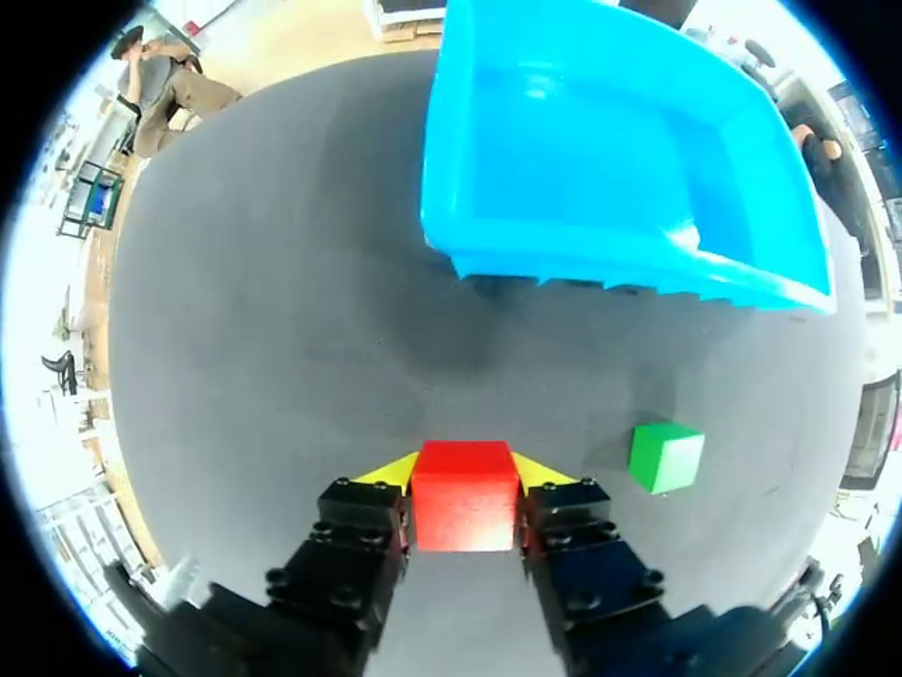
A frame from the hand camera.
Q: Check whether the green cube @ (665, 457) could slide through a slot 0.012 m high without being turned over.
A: No.
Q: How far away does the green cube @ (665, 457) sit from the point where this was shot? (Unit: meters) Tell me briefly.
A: The green cube @ (665, 457) has a depth from the camera of 0.108 m.
